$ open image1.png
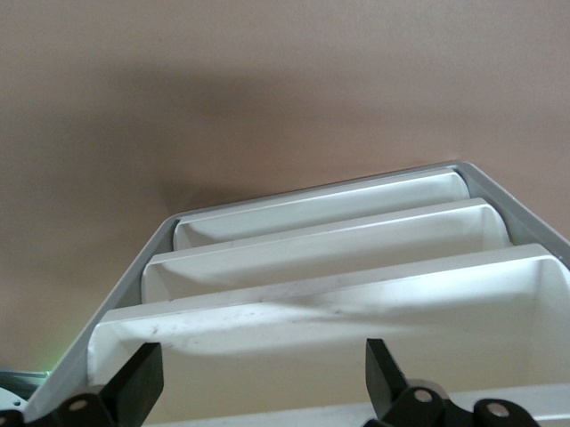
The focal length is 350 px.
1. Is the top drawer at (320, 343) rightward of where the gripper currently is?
Yes.
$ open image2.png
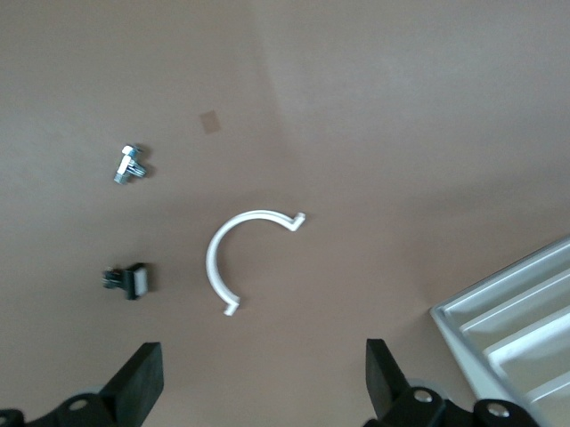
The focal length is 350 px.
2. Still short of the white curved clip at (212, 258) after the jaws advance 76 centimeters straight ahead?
No.
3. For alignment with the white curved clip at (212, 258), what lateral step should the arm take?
10.6 centimeters left.
